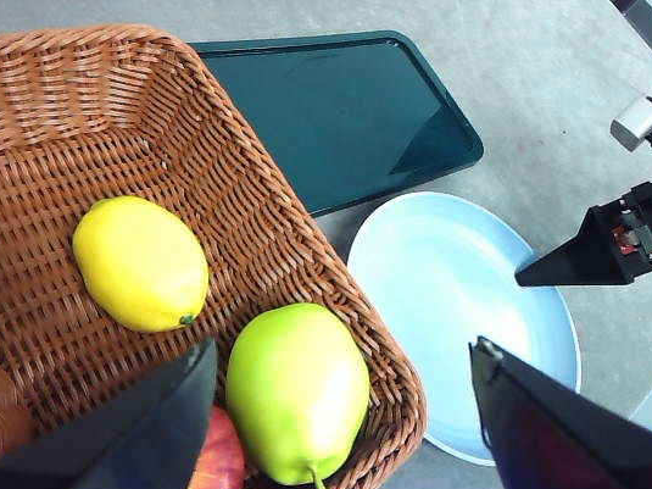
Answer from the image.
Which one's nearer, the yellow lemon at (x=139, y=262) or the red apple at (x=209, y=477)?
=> The red apple sits closer.
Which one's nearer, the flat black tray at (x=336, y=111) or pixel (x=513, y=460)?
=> Pixel (x=513, y=460) sits closer.
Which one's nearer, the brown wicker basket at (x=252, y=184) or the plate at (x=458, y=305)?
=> The brown wicker basket sits closer.
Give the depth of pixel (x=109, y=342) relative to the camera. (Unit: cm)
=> It's 29.6 centimeters away.
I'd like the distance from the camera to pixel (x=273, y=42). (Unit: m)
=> About 0.478 meters from the camera.
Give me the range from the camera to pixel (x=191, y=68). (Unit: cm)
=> Approximately 34.6 centimeters.
